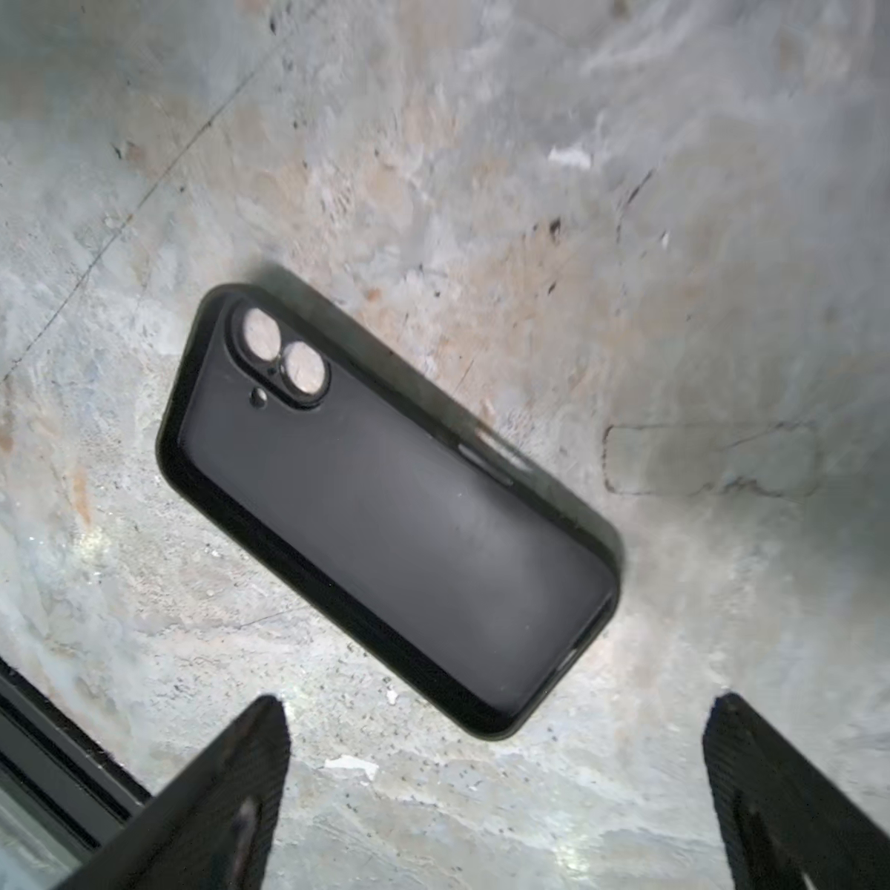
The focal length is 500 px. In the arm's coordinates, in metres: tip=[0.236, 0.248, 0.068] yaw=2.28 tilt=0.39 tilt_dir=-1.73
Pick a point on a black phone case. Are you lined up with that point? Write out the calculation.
Black phone case: pixel (394, 521)
Spot straight below the gripper: (538, 579)
Gap right in the image ≈ -0.048 m
Gap up in the image ≈ 0.013 m
Image right, in the arm's axes = (cos(yaw), sin(yaw)) = (cos(2.28), sin(2.28)) = (-0.651, 0.759)
Image up, in the arm's axes = (-sin(yaw), cos(yaw)) = (-0.759, -0.651)
Move = gap right × image right + gap up × image up = -0.048 × (-0.651, 0.759) + 0.013 × (-0.759, -0.651) = (0.021, -0.045) m
New position = tip + move = (0.236, 0.248) + (0.021, -0.045) = (0.257, 0.203) m
Length of the move = √(0.021² + (-0.045)²) = 0.050 m
Lined up (within 0.02 m)? 0.050 ≥ 0.02, so no
